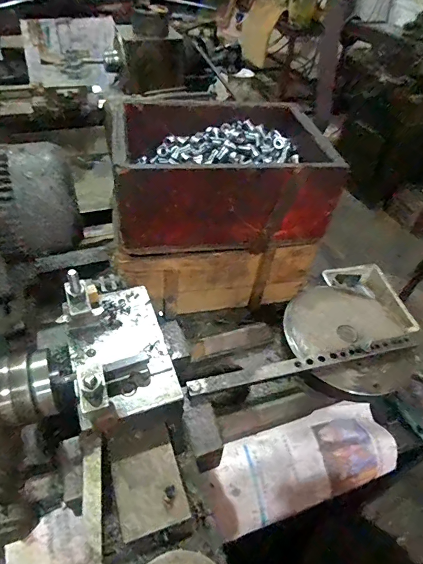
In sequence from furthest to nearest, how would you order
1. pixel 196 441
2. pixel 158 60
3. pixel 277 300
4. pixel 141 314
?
1. pixel 158 60
2. pixel 277 300
3. pixel 141 314
4. pixel 196 441

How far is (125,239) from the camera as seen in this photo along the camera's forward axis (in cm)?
59.9

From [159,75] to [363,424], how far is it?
3.486 feet

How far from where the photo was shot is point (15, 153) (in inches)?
23.72

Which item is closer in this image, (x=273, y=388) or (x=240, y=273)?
(x=273, y=388)

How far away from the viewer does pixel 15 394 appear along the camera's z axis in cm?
37.1

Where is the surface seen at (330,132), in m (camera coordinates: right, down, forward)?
(0.793, -0.997, 2.570)

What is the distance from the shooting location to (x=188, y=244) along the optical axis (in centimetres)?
62.8

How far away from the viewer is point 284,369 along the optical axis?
515 mm

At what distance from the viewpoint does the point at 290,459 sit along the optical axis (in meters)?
0.56

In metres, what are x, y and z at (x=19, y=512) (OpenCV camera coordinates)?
(-0.203, 0.243, 0.410)

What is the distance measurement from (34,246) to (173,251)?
0.736 feet

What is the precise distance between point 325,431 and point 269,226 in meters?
0.33

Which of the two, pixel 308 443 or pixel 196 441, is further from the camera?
pixel 308 443

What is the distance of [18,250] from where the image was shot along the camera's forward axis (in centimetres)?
60.1

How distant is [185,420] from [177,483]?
0.257 ft

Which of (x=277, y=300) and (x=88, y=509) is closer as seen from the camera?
(x=88, y=509)

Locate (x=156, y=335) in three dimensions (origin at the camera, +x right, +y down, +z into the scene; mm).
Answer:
(-69, 67, 486)

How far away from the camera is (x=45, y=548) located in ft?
1.56

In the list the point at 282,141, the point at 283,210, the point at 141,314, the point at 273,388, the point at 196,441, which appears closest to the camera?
the point at 196,441

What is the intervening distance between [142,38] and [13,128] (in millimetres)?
482

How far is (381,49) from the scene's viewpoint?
236.9cm

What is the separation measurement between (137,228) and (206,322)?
10.54 inches
